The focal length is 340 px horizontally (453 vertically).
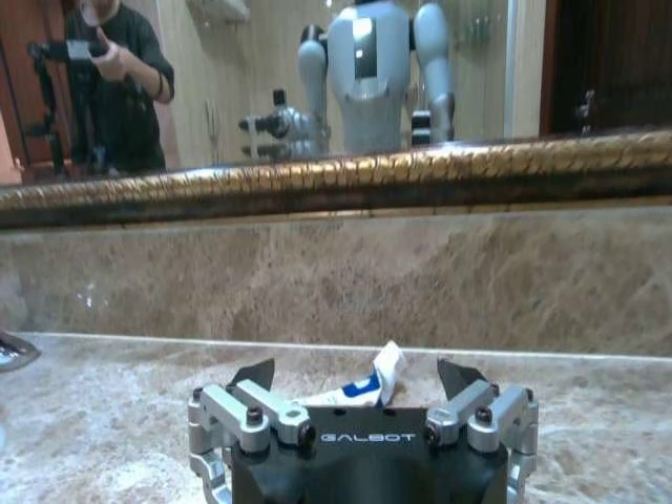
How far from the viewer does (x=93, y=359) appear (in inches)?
18.38

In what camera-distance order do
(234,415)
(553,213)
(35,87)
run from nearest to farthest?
(234,415) < (553,213) < (35,87)

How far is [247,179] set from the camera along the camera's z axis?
410mm

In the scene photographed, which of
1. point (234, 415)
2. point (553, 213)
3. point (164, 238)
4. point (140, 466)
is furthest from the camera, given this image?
point (164, 238)

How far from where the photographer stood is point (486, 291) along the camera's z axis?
1.237 feet

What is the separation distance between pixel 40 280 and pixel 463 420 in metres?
0.655

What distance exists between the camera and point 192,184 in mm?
428

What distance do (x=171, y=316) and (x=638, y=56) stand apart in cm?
124.5

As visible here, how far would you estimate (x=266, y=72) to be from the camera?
258.2cm

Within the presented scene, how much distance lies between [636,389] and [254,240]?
41.8 centimetres

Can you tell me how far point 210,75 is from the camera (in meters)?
2.305

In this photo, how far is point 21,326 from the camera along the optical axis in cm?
55.2

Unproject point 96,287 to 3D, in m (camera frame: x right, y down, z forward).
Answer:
(-0.365, 0.034, 0.507)

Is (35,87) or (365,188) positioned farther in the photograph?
(35,87)

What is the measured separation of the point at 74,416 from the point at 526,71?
1.767m

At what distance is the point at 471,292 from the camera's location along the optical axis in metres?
0.381

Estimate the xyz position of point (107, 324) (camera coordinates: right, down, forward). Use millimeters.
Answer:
(-352, 78, 514)

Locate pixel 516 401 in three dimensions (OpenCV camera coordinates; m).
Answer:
(0.071, 0.044, 0.137)

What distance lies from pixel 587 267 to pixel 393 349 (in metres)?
0.211

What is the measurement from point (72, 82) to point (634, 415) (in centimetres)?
168.8

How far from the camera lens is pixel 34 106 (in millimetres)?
1895

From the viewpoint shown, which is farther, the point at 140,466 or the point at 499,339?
the point at 499,339

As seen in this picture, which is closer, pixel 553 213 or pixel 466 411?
pixel 466 411
